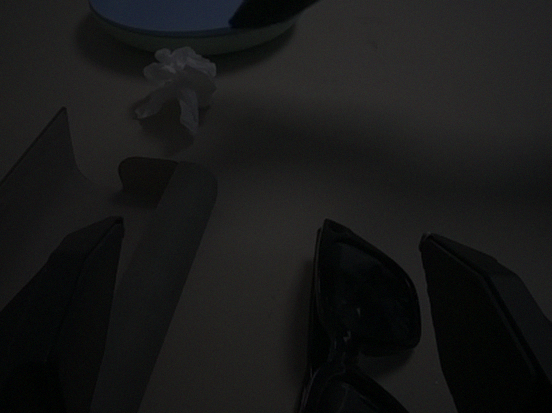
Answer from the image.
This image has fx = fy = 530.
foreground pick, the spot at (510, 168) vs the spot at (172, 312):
the spot at (172, 312)
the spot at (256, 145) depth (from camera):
0.35 metres
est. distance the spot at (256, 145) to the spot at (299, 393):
0.18 metres
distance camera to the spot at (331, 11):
0.50 metres
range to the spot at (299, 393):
0.23 metres
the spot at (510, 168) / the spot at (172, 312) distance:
0.23 metres
